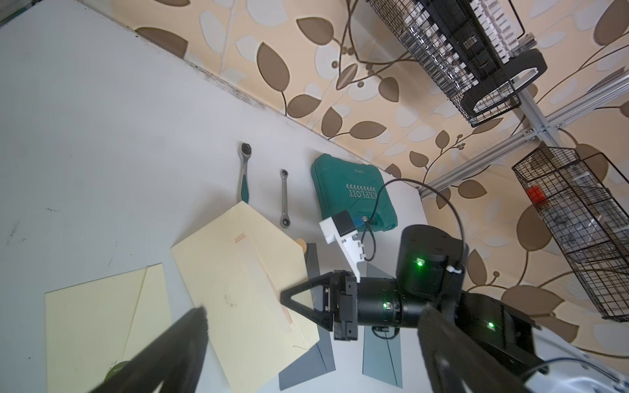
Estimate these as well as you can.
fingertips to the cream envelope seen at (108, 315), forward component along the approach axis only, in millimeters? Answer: 115 millimeters
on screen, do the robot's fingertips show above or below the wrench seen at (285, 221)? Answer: below
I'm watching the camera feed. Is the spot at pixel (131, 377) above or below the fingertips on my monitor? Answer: below
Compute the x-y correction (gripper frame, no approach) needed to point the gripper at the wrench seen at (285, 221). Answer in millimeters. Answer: 61 millimeters left, 172 millimeters down
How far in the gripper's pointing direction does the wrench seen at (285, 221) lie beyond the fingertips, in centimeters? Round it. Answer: 34 centimeters
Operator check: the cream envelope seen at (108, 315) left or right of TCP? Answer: left
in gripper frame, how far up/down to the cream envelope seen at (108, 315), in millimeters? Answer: 156 millimeters down
